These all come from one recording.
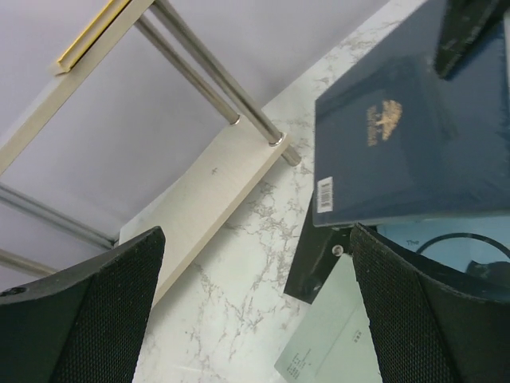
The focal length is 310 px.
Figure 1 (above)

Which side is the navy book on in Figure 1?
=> Right.
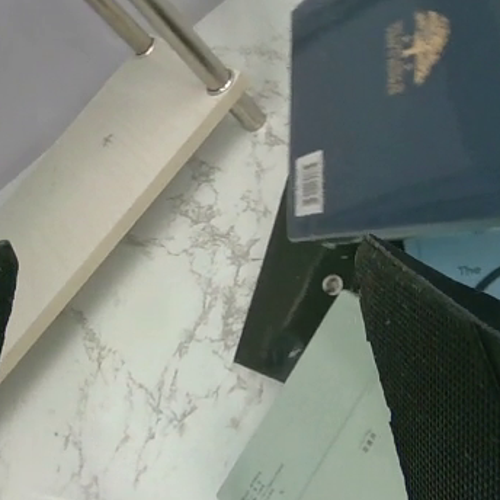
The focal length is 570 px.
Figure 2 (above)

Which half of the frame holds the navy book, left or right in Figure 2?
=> Right.
